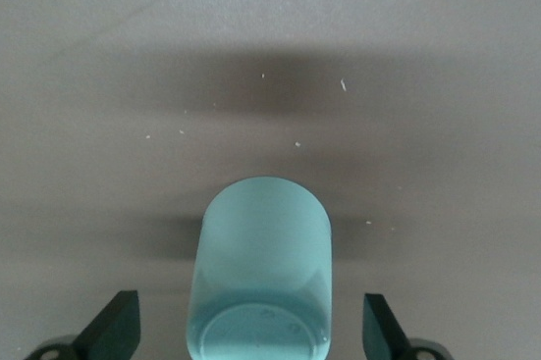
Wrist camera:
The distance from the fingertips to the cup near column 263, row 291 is 30 mm.
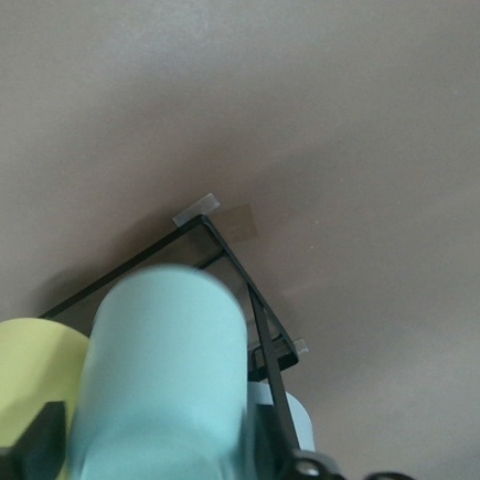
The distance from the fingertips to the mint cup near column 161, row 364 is 36 mm.
